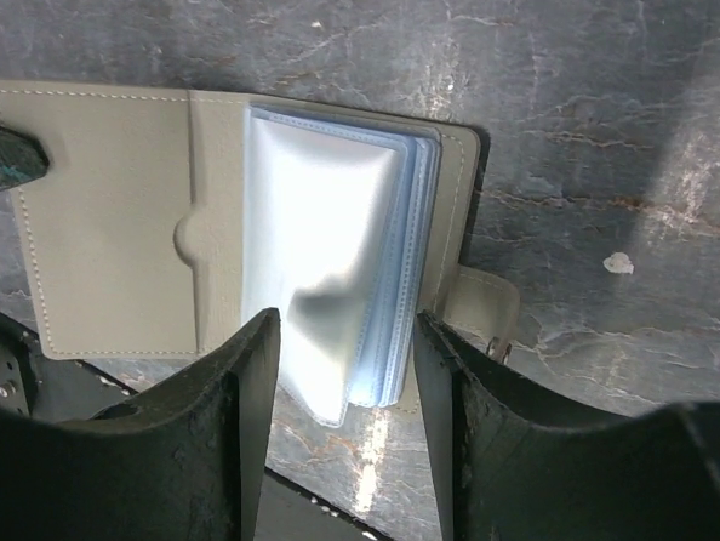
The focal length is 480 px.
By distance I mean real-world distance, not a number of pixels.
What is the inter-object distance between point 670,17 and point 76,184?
179 millimetres

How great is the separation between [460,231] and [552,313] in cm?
3.7

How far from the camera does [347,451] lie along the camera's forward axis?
0.669 ft

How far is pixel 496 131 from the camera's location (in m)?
0.13

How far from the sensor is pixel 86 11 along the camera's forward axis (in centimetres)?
18.6

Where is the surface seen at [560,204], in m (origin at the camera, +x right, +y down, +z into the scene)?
(0.055, -0.018, 0.131)

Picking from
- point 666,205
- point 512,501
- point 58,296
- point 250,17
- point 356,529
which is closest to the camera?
point 512,501

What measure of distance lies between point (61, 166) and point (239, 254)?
6.7cm

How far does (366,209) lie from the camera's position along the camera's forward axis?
13.8cm

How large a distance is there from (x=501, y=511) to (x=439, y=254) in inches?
3.39

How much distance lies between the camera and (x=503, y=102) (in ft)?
0.42

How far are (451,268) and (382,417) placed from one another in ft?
0.24

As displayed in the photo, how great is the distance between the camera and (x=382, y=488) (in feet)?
0.66

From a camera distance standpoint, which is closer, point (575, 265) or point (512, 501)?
point (512, 501)

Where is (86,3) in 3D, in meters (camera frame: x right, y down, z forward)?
(-0.109, -0.106, 0.184)

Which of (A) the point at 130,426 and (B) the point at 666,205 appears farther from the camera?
(B) the point at 666,205

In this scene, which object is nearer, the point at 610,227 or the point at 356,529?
the point at 610,227

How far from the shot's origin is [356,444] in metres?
0.20

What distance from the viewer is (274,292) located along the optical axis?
0.545 feet

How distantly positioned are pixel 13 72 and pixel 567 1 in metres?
0.24

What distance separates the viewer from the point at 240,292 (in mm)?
192

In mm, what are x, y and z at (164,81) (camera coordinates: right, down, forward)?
(-76, -73, 180)

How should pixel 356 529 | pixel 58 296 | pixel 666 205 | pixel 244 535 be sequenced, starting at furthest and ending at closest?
pixel 356 529, pixel 58 296, pixel 666 205, pixel 244 535
